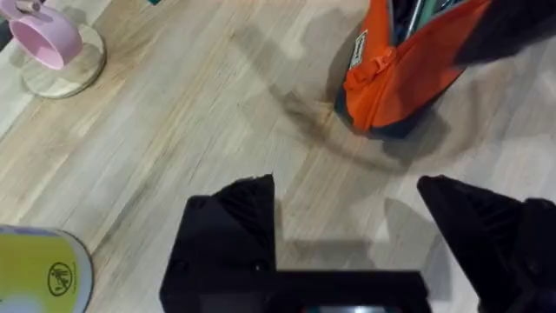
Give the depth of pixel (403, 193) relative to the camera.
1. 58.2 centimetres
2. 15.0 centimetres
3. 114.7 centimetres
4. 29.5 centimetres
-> 4. 29.5 centimetres
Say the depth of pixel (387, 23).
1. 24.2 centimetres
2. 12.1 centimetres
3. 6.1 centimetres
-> 1. 24.2 centimetres
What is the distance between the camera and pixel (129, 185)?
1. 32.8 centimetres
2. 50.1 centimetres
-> 1. 32.8 centimetres
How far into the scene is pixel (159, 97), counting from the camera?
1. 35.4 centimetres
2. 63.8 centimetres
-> 1. 35.4 centimetres
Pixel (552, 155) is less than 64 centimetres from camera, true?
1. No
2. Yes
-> 2. Yes
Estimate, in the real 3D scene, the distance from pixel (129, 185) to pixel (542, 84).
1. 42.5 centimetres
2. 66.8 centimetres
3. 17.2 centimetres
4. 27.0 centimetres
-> 1. 42.5 centimetres
